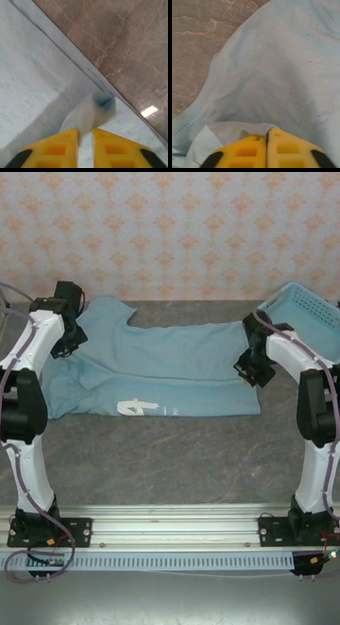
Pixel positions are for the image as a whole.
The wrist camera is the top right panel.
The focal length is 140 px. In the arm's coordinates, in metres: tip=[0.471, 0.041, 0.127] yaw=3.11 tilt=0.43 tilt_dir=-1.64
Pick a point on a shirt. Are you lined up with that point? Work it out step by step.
Shirt: at (294, 70)
Going straight down, the gripper lands at: (266, 106)
Gap right in the picture ≈ 0.042 m
Gap up in the picture ≈ 0.053 m
Picture right, in the arm's axes = (cos(yaw), sin(yaw)) = (cos(3.11), sin(3.11)) = (-1.000, 0.032)
Picture up, in the arm's axes = (-sin(yaw), cos(yaw)) = (-0.032, -1.000)
Move = gap right · picture right + gap up · picture up = 0.042 · (-1.000, 0.032) + 0.053 · (-0.032, -1.000) = (-0.044, -0.052) m
Goal = tip + move = (0.471, 0.041) + (-0.044, -0.052) = (0.427, -0.011) m
Distance to move = √((-0.044)² + (-0.052)²) = 0.068 m
Lined up (within 0.02 m)? 0.068 ≥ 0.02, so no
